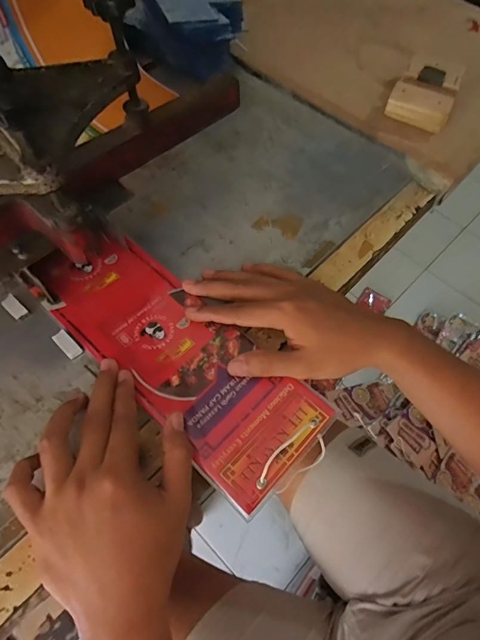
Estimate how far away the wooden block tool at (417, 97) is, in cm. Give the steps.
Edge pixels: (437, 63), (413, 126)
Physical size across the line of sight ≈ 9.1 cm
Apparent size = √((437 − 413)² + (126 − 63)²) = 67 px
Focal length ≈ 410 px
Distance = focal length × physical size / apparent size = 410 × 9.1 / 67 = 55.7 cm
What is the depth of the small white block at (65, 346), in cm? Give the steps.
Edge pixels: (57, 333), (78, 357)
Physical size across the line of sight ≈ 2.8 cm
Apparent size = √((78 − 57)² + (357 − 333)²) = 32 px
Distance = focal length × physical size / apparent size = 410 × 2.8 / 32 = 35.9 cm
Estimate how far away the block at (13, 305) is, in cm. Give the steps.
Edge pixels: (4, 297), (24, 318)
Physical size across the line of sight ≈ 2.5 cm
Apparent size = √((24 − 4)² + (318 − 297)²) = 29 px
Distance = focal length × physical size / apparent size = 410 × 2.5 / 29 = 35.3 cm
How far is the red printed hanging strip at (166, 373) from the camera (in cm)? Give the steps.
Edge pixels: (49, 254), (278, 483)
Physical size across the line of sight ≈ 28.8 cm
Apparent size = √((278 − 49)² + (483 − 254)²) = 324 px
Distance = focal length × physical size / apparent size = 410 × 28.8 / 324 = 36.4 cm
